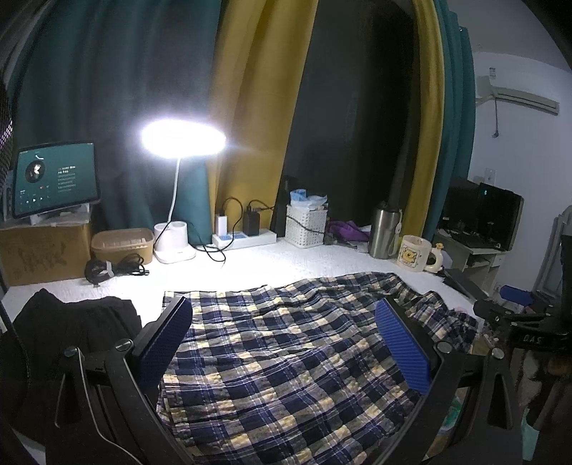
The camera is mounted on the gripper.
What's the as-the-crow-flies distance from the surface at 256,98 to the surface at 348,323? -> 22.1 inches.
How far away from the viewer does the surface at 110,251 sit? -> 14.3 inches.
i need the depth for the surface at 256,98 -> 19.4 inches.
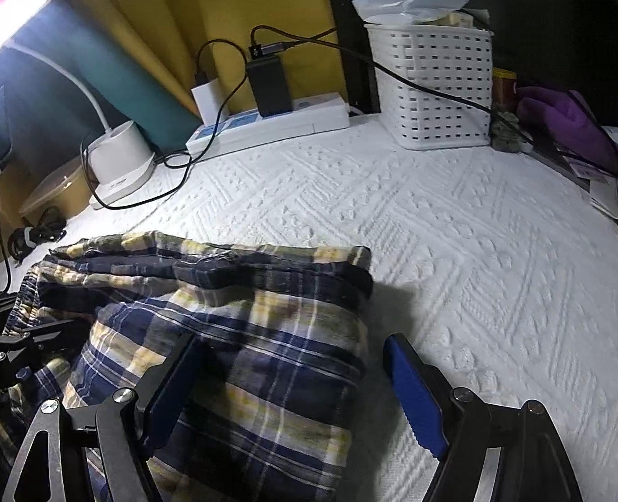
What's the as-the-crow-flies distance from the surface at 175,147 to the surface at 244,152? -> 4.8 inches.
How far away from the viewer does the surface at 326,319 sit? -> 4.0 inches.
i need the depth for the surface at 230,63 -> 10.4 inches.
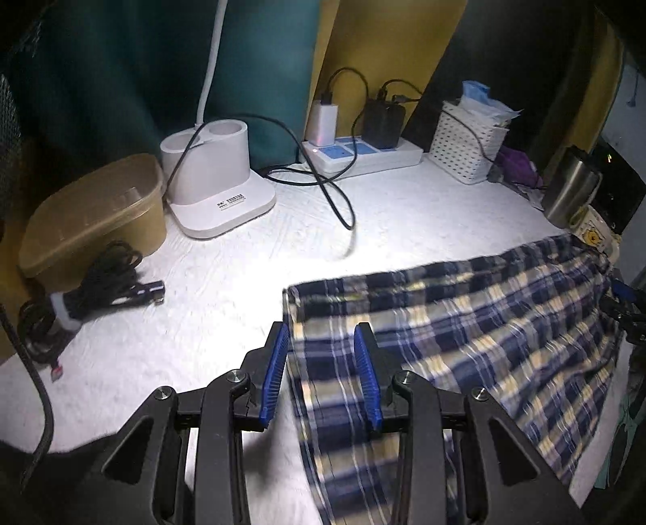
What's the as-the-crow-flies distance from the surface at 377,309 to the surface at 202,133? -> 8.6 inches.
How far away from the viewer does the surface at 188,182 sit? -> 7.7 inches.
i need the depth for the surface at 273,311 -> 6.6 inches.
